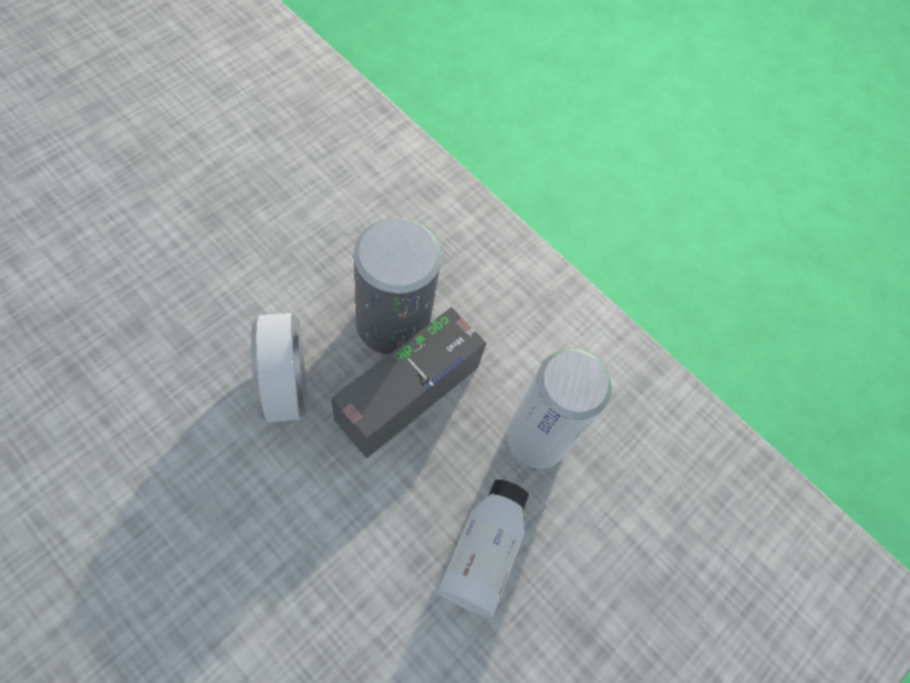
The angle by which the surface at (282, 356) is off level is 13 degrees.
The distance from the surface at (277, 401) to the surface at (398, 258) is 14.1 centimeters.
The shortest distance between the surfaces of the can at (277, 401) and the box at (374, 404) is 2.1 centimeters.
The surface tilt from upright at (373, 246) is 90 degrees.
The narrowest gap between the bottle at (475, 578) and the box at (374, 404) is 8.4 centimeters.
